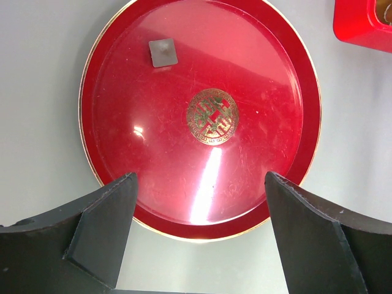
Which way should the end effector shift to line up with the gold emblem at column 211, row 116, left or right?

right

What is the projected distance from the fingertips to the gold emblem at column 211, row 116 along the approach direction in mm? Number only.

142

